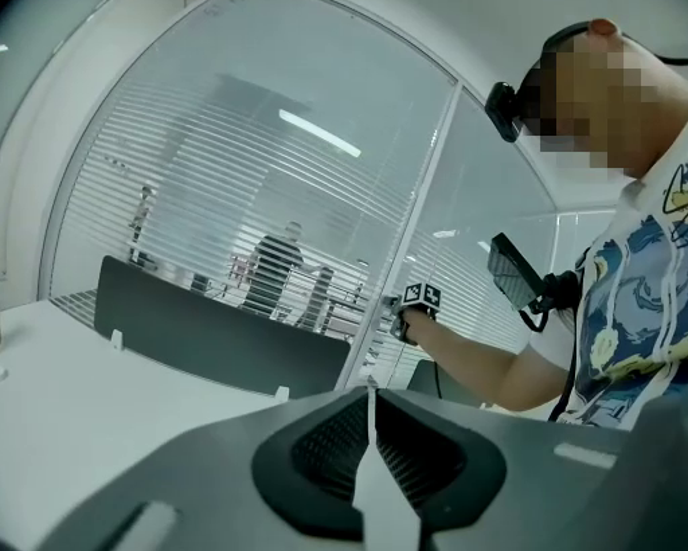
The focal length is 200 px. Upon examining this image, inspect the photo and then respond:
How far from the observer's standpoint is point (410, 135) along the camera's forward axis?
2.239 ft

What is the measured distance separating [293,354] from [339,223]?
417 millimetres

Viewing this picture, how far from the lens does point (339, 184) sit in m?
0.62

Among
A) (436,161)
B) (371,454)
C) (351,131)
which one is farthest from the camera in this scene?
(436,161)

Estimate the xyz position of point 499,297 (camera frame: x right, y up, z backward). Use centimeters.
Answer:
(80.3, -10.6, -87.0)

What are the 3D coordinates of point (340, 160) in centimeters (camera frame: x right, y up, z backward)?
(-1.7, 37.0, -61.4)

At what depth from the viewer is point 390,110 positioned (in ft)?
2.13

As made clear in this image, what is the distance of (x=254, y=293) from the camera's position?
55.3cm

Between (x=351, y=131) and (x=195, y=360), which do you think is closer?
(x=195, y=360)

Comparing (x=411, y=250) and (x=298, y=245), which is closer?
(x=298, y=245)

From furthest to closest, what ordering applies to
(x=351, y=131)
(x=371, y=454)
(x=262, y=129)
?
(x=351, y=131), (x=262, y=129), (x=371, y=454)

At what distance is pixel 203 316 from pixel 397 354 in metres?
0.64

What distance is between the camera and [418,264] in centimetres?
71.7

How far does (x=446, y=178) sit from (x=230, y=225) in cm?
80.6

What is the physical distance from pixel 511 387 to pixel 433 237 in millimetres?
591

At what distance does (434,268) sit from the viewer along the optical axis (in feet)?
2.42

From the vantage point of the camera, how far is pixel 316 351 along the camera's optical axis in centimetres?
59.0

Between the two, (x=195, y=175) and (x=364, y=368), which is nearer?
(x=195, y=175)

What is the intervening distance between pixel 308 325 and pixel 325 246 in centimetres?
24.5

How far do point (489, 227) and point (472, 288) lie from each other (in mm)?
314

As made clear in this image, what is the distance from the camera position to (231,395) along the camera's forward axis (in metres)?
0.49

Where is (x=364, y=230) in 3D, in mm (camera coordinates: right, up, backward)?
(66, 147, -651)

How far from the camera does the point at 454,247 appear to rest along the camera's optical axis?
76.2 centimetres
